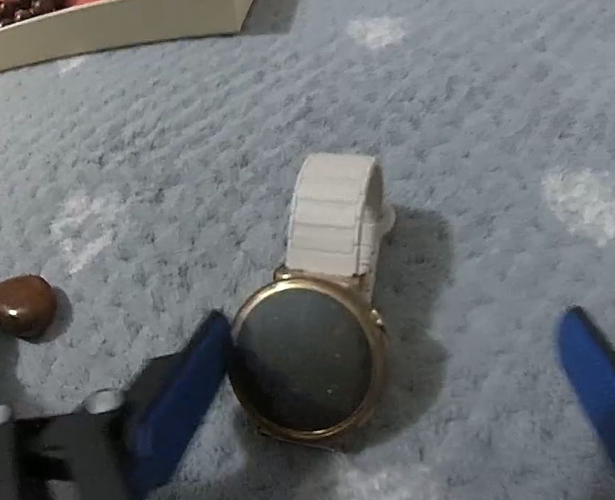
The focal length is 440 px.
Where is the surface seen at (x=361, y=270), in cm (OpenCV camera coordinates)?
(1.4, 0.5, 11.5)

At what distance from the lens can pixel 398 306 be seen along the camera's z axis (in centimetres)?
13.2

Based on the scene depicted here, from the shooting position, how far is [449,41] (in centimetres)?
20.8

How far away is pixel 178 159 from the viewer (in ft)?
0.59

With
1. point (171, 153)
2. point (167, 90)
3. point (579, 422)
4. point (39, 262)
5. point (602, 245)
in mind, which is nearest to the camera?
point (579, 422)

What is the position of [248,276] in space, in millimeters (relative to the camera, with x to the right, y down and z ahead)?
(-20, 9, 146)

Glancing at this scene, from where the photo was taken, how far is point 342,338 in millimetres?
104

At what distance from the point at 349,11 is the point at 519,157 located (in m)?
0.15

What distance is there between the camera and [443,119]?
174mm

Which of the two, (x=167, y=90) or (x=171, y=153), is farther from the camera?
(x=167, y=90)

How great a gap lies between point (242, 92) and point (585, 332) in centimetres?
17.6

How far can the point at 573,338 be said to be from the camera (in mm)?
95

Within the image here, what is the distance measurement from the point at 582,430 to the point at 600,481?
17 millimetres

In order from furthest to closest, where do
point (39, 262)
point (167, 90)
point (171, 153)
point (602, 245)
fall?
point (167, 90), point (171, 153), point (39, 262), point (602, 245)

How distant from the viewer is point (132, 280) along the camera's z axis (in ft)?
0.49

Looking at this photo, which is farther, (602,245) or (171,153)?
(171,153)

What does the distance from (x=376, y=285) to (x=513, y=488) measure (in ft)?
0.24

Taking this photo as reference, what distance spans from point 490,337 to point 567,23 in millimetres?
221

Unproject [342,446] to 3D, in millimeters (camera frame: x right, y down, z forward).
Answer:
(7, 53, 109)

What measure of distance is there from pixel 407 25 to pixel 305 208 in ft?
0.54

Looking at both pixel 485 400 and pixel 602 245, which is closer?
pixel 485 400

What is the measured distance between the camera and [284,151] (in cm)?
17.5

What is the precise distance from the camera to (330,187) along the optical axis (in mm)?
119
